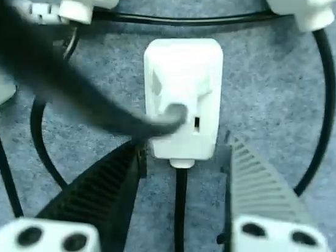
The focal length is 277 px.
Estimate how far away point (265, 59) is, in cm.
11.7
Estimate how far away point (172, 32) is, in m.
0.118
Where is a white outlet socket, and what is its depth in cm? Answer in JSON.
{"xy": [182, 88], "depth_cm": 9.2}
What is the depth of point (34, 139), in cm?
11.5
